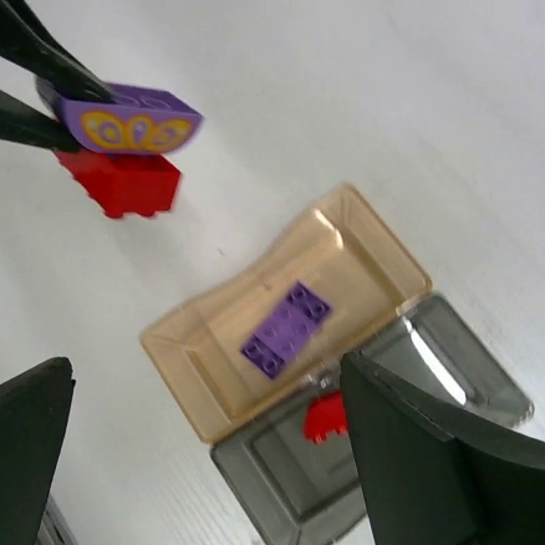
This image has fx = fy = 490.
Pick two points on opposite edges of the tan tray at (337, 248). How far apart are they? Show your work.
Actual size ≈ 15.7 cm
Edge pixels: (175, 395), (391, 233)
Apparent size = sqrt((391 - 175)^2 + (395 - 233)^2) = 270 px
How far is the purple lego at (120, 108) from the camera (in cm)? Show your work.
Actual size ≈ 2.9 cm
Edge pixels: (119, 152), (121, 85)
Apparent size = sqrt((121 - 119)^2 + (152 - 85)^2) = 67 px
Distance from the camera = focal length * actual size / apparent size = 490 * 2.9 / 67 = 21.2 cm
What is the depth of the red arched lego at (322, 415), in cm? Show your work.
Actual size ≈ 2.3 cm
Edge pixels: (319, 398), (327, 436)
Apparent size = sqrt((327 - 319)^2 + (436 - 398)^2) = 39 px
Distance from the camera = focal length * actual size / apparent size = 490 * 2.3 / 39 = 28.9 cm
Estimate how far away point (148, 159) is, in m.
0.21
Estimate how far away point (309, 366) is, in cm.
33.8
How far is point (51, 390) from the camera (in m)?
0.13
